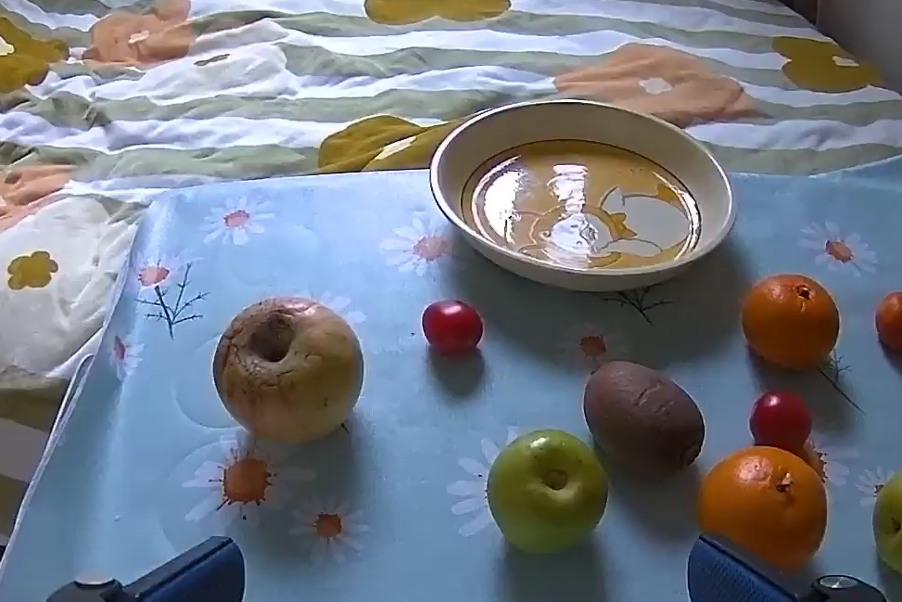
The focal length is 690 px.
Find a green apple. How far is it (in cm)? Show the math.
Position in the image: (546, 480)
Opposite edges: (520, 436), (574, 545)
Span in the image = √((574 - 520)² + (545 - 436)²) = 122 px
Actual span ≈ 5.1 cm
Distance = focal length · actual span / span in the image = 690 · 5.1 / 122 = 28.8 cm
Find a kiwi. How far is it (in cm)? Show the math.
Position in the image: (643, 417)
Opposite edges: (587, 380), (695, 459)
Span in the image = √((695 - 587)² + (459 - 380)²) = 134 px
Actual span ≈ 6.4 cm
Distance = focal length · actual span / span in the image = 690 · 6.4 / 134 = 33.0 cm
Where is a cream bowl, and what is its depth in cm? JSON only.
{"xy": [504, 129], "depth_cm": 48.2}
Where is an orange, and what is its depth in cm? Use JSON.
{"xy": [762, 497], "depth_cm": 26.6}
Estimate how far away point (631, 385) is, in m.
0.319
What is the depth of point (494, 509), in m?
0.284
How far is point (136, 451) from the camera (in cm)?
34.1
